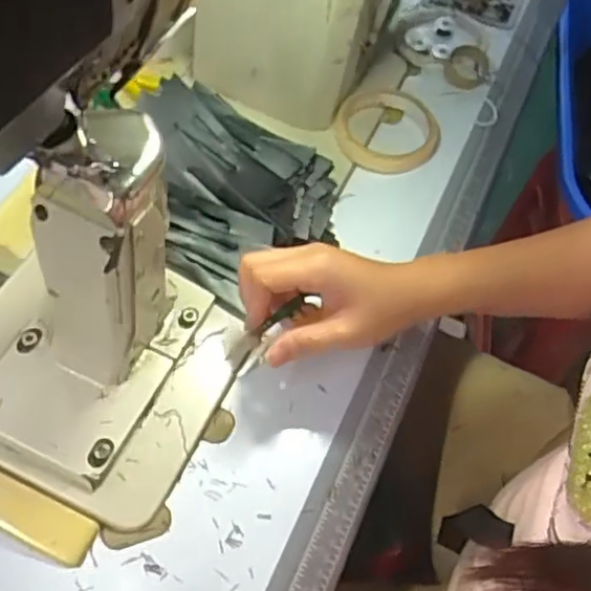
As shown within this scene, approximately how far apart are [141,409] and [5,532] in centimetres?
10.7

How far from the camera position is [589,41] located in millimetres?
950

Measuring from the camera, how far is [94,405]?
449 millimetres

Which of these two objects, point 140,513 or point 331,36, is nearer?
point 140,513

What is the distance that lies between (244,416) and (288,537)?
8.5cm

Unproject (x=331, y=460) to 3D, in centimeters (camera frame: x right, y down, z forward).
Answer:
(2.4, 10.8, 45.4)

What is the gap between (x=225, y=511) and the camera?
435 mm

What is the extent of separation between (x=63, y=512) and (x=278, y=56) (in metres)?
0.373

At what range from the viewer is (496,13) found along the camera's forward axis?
721mm

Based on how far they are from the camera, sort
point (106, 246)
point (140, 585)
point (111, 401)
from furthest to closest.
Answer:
point (111, 401)
point (140, 585)
point (106, 246)

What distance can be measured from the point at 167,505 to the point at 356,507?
0.402 ft

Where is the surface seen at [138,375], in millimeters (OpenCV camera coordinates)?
(-104, 53, 462)

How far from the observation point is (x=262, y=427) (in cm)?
46.7

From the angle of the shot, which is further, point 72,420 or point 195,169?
point 195,169

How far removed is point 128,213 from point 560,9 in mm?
647

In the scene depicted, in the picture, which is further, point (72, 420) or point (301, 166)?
point (301, 166)

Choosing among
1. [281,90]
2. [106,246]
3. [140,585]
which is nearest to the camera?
[106,246]

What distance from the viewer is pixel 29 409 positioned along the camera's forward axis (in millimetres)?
441

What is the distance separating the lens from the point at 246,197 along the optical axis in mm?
527

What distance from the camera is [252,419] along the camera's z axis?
0.469 m

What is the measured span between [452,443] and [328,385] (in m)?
0.171

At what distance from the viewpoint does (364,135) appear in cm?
65.1

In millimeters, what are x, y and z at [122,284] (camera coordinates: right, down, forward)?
(-93, -6, 372)
